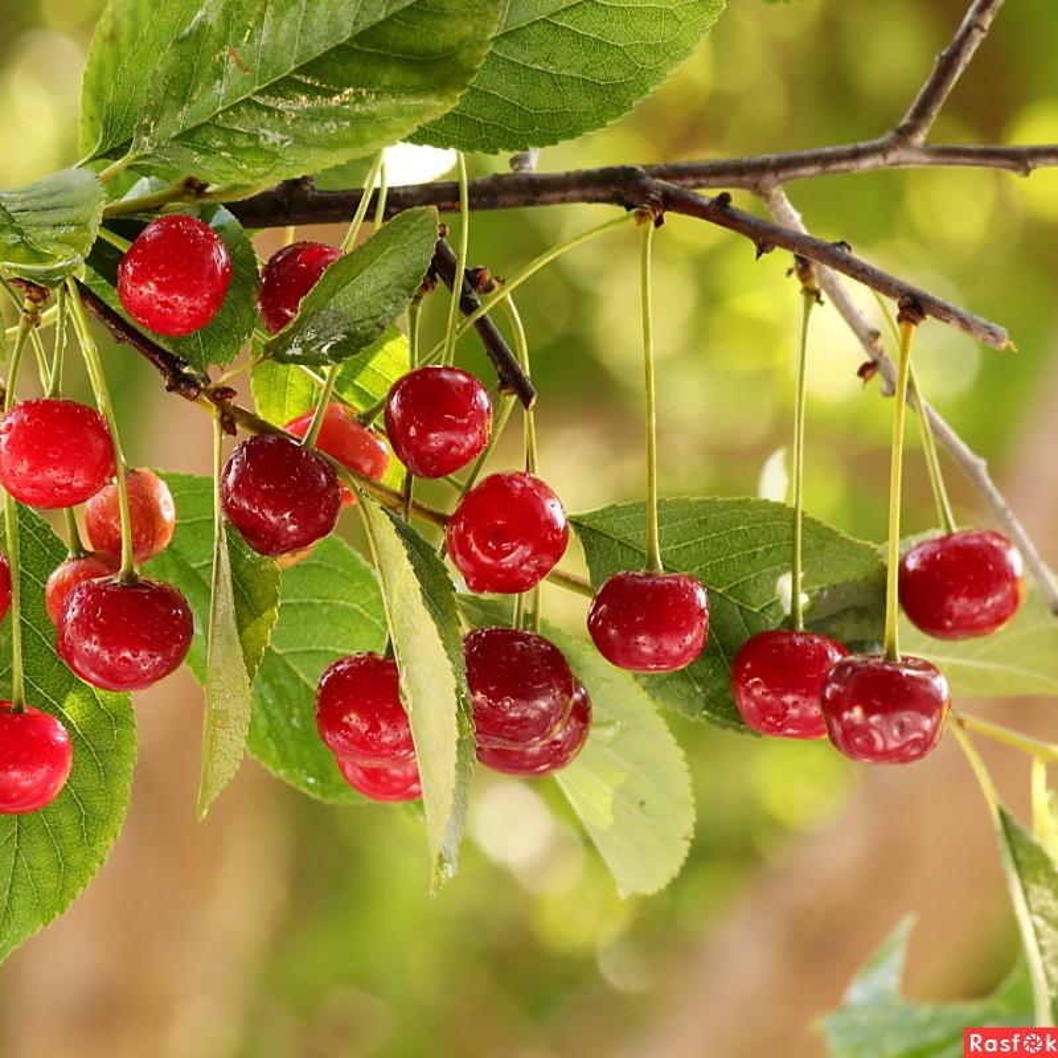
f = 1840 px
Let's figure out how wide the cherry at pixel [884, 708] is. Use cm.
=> 1.9 cm
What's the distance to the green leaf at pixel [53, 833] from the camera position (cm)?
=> 30.1 cm or so.
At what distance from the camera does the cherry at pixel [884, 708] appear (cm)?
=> The depth is 27.7 cm.
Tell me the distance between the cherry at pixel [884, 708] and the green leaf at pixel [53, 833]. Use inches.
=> Looks like 5.2 in.
